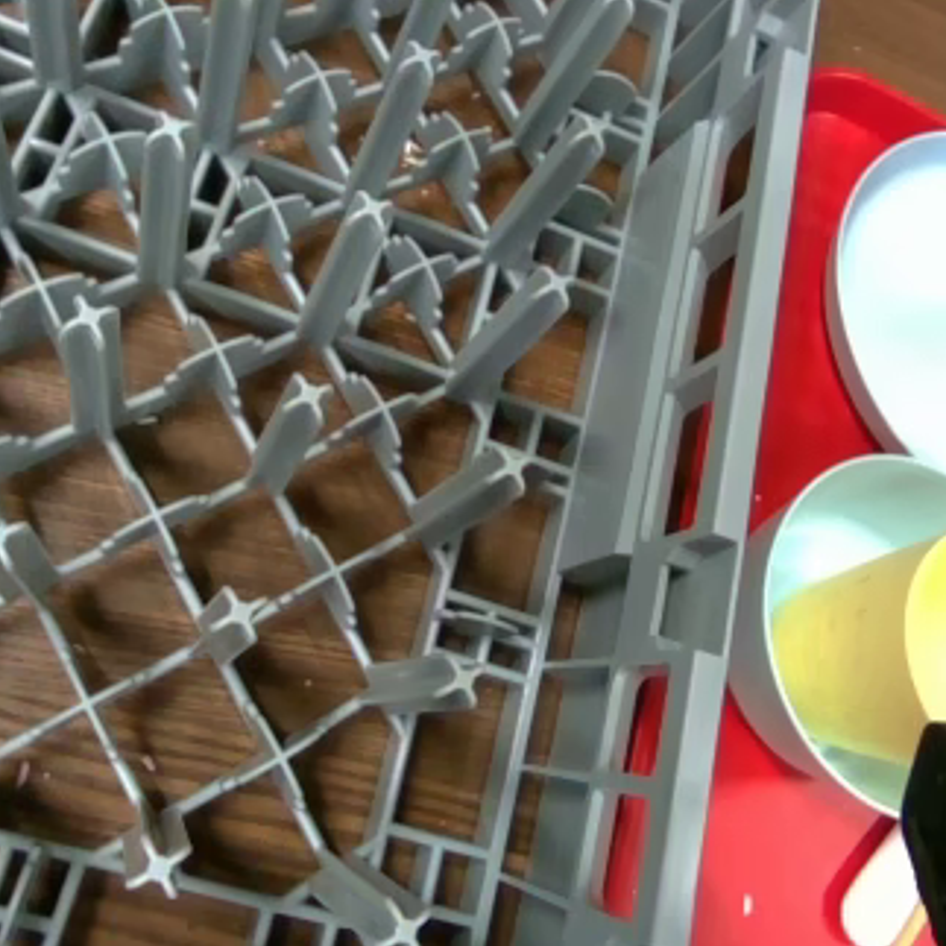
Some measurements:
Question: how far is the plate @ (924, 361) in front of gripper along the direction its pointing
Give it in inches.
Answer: Roughly 11.9in ahead of the tips.

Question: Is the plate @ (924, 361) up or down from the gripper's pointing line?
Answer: You'd move down.

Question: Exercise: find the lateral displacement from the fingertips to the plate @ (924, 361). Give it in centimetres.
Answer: About 20.0cm right, I think.

